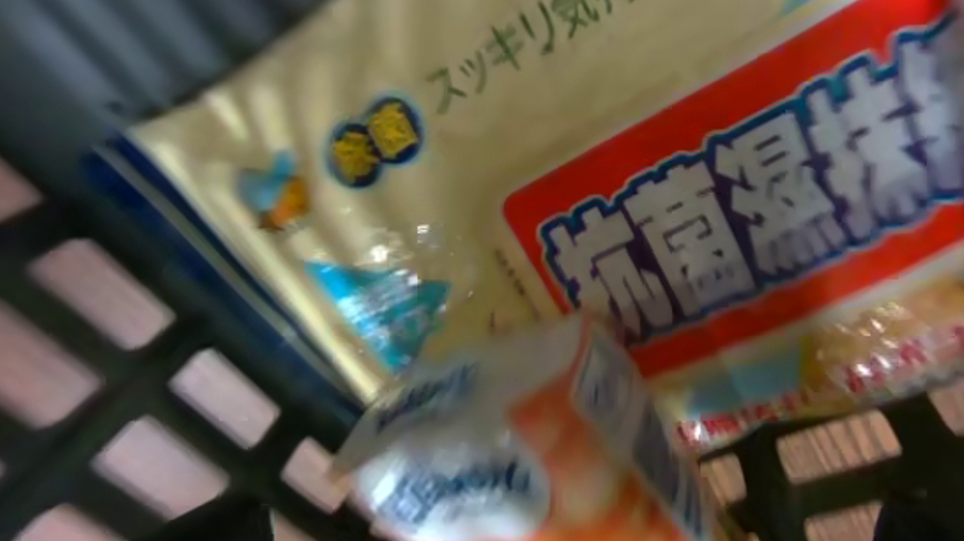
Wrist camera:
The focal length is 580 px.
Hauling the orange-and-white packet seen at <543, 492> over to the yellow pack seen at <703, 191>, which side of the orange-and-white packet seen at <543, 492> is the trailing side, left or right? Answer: left
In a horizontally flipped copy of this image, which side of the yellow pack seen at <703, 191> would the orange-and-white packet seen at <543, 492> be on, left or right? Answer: right
